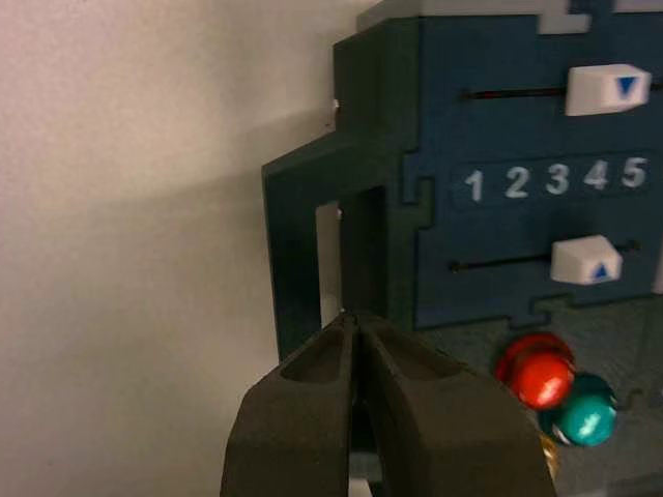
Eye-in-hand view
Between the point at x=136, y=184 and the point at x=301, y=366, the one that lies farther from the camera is the point at x=136, y=184.
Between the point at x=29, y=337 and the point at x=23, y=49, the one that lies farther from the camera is the point at x=29, y=337.
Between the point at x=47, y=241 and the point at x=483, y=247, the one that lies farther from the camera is the point at x=47, y=241.
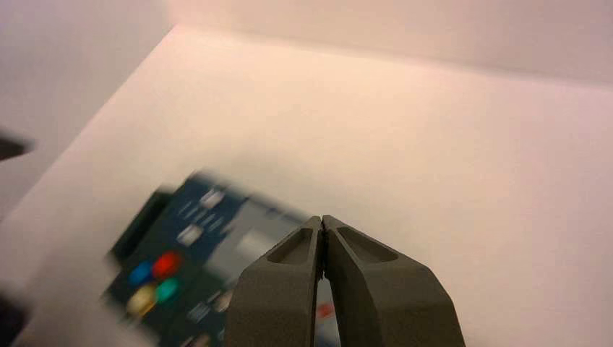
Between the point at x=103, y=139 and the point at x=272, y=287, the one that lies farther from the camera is the point at x=103, y=139.
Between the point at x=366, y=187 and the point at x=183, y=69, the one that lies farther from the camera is the point at x=183, y=69.
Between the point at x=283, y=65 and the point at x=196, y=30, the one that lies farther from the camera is the point at x=196, y=30.
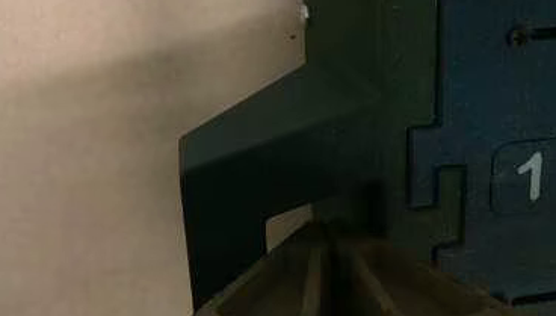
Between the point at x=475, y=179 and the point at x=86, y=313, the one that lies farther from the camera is the point at x=86, y=313.
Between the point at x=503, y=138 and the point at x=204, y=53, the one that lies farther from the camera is the point at x=204, y=53.
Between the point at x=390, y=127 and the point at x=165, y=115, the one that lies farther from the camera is the point at x=165, y=115.
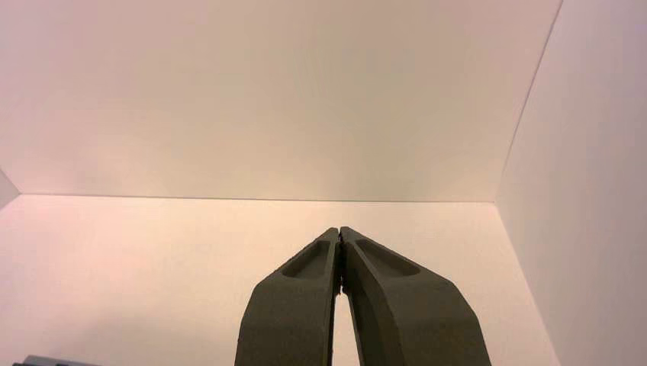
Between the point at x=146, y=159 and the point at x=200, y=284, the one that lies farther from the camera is the point at x=146, y=159.
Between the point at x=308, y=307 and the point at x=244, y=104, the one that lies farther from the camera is the point at x=244, y=104.
